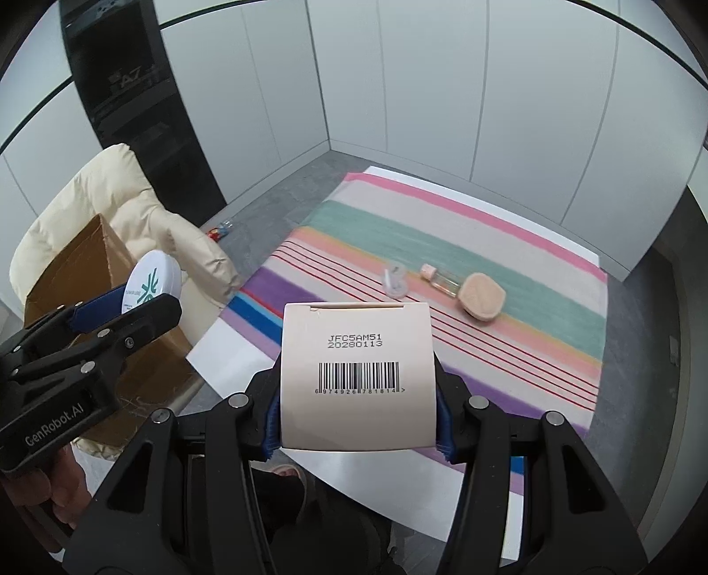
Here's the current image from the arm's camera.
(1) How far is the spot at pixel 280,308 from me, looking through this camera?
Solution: Approximately 39.3 cm.
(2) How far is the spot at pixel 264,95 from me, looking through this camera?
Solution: Approximately 104.8 cm.
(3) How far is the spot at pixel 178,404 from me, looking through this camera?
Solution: Approximately 38.0 cm.
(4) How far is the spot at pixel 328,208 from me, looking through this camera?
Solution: Approximately 51.7 cm.
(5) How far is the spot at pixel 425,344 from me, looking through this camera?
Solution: Approximately 8.6 cm.
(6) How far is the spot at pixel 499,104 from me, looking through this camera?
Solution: Approximately 77.5 cm.
